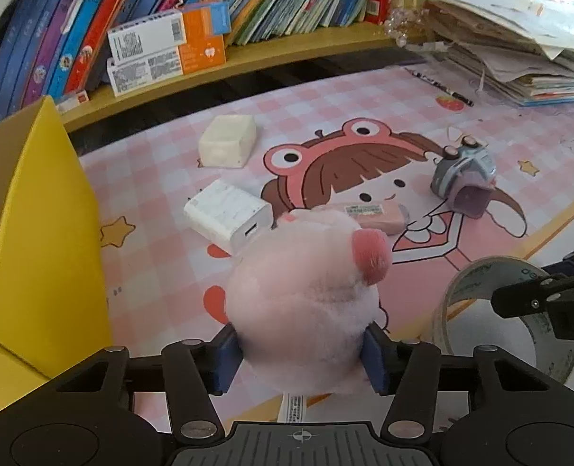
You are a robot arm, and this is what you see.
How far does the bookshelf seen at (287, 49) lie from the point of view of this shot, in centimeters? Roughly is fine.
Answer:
43
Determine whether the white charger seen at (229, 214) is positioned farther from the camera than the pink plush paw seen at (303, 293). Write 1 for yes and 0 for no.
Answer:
1
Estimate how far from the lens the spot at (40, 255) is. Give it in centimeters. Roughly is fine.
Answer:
14
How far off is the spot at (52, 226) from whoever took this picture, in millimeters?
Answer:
172
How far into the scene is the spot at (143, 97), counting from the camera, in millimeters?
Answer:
377
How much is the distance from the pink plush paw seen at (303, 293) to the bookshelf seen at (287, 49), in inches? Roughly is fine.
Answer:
16
